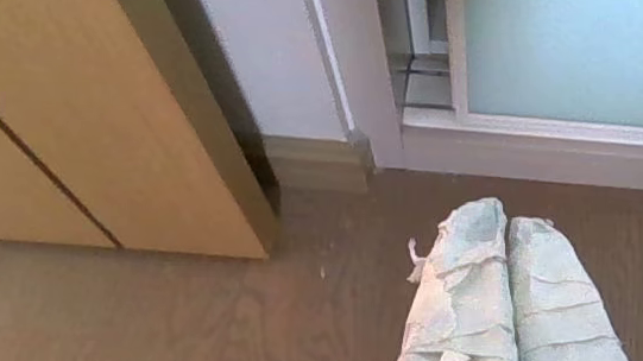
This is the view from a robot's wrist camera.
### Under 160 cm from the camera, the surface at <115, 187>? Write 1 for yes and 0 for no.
1

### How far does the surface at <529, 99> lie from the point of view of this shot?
71.9 cm

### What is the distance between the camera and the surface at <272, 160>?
81.2 cm

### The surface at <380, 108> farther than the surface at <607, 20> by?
14.0 cm

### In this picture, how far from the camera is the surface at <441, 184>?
81.7 cm

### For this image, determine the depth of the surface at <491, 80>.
71.0 cm

